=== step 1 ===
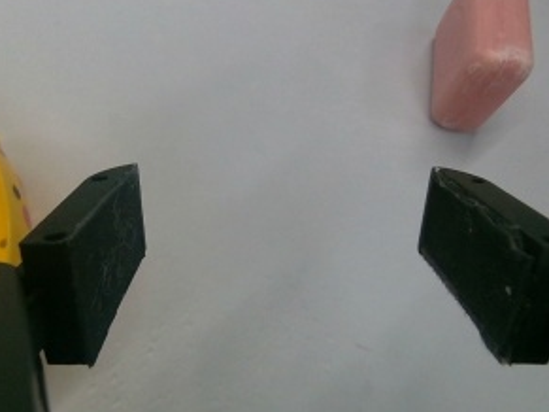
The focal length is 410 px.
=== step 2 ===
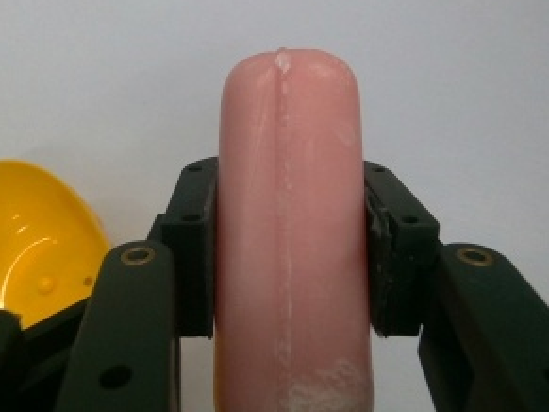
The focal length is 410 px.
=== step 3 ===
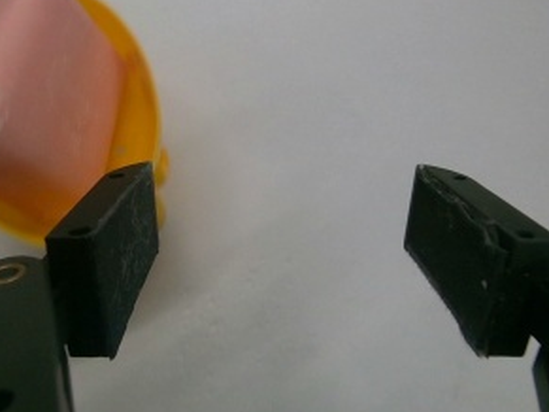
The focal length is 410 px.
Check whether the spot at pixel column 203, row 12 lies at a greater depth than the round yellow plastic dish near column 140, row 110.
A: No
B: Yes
B: Yes

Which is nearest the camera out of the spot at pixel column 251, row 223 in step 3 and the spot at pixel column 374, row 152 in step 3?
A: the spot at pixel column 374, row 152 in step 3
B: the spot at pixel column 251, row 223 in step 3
B: the spot at pixel column 251, row 223 in step 3

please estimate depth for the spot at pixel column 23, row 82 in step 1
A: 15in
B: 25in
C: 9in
C: 9in

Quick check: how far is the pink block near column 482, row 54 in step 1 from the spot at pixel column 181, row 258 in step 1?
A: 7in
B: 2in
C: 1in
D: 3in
A: 7in

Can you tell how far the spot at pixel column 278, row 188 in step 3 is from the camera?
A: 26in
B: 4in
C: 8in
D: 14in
C: 8in

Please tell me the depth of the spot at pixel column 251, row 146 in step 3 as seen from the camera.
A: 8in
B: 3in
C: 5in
A: 8in

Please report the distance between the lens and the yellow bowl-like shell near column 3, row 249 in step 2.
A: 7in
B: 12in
A: 7in

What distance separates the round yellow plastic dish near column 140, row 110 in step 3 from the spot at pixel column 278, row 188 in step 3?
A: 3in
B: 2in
A: 3in

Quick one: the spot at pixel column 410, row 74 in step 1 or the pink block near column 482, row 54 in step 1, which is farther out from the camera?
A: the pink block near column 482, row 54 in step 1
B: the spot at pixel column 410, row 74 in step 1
B: the spot at pixel column 410, row 74 in step 1

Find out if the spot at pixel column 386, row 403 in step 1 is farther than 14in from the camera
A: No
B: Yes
A: No

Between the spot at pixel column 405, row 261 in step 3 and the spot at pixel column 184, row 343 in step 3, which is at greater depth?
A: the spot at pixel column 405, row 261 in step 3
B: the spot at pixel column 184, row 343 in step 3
A: the spot at pixel column 405, row 261 in step 3

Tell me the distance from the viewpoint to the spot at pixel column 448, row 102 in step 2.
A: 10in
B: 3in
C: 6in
A: 10in

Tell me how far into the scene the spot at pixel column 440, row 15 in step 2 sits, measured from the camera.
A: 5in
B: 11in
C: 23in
B: 11in

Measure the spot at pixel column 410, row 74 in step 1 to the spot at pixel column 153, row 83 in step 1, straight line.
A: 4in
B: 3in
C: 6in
C: 6in

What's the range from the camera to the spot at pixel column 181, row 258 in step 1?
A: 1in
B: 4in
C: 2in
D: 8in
D: 8in

